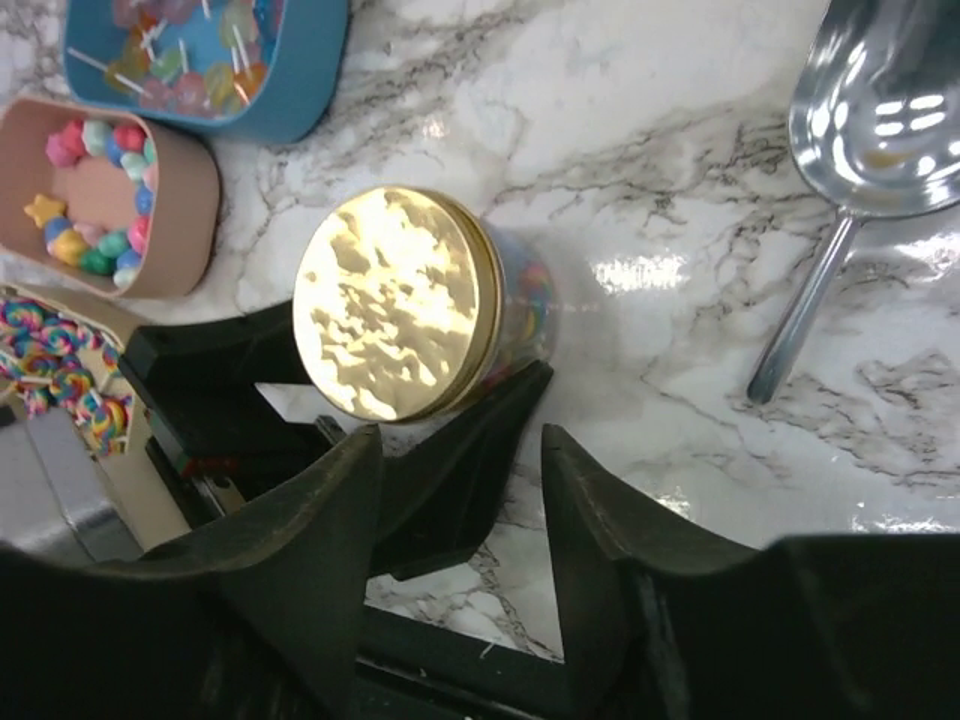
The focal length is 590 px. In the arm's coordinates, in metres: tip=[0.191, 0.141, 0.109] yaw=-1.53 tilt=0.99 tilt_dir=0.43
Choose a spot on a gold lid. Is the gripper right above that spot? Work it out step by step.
Gold lid: at (395, 291)
Where the gripper would land: (594, 415)
Error right in the picture ≈ -0.042 m
Error up in the picture ≈ 0.045 m
Picture right, in the arm's axes = (cos(yaw), sin(yaw)) = (cos(-1.53), sin(-1.53)) = (0.041, -0.999)
Picture up, in the arm's axes = (-sin(yaw), cos(yaw)) = (0.999, 0.041)
Move = error right · picture right + error up · picture up = -0.042 · (0.041, -0.999) + 0.045 · (0.999, 0.041) = (0.043, 0.044) m
Target = tip + move = (0.191, 0.141) + (0.043, 0.044) = (0.234, 0.185) m
Length of the move = √(0.043² + 0.044²) = 0.062 m
Lined up (within 0.02 m)? 0.062 ≥ 0.02, so no
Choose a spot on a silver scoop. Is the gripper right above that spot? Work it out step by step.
Silver scoop: at (875, 108)
Where the gripper would land: (594, 415)
Error right in the picture ≈ 0.095 m
Error up in the picture ≈ 0.095 m
Picture right, in the arm's axes = (cos(yaw), sin(yaw)) = (cos(-1.53), sin(-1.53)) = (0.041, -0.999)
Picture up, in the arm's axes = (-sin(yaw), cos(yaw)) = (0.999, 0.041)
Move = error right · picture right + error up · picture up = 0.095 · (0.041, -0.999) + 0.095 · (0.999, 0.041) = (0.099, -0.091) m
Target = tip + move = (0.191, 0.141) + (0.099, -0.091) = (0.290, 0.050) m
Length of the move = √(0.099² + (-0.091)²) = 0.134 m
Lined up (within 0.02 m)? 0.134 ≥ 0.02, so no
